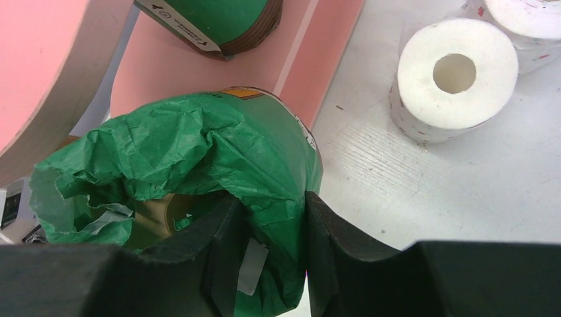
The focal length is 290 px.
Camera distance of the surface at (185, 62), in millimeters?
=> 281
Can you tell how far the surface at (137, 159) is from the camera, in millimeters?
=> 95
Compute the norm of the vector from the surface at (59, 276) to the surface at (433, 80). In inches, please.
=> 12.7
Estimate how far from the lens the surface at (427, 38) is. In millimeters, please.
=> 289
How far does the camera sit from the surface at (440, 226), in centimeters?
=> 37.2
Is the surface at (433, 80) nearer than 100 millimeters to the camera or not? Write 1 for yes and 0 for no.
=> 0
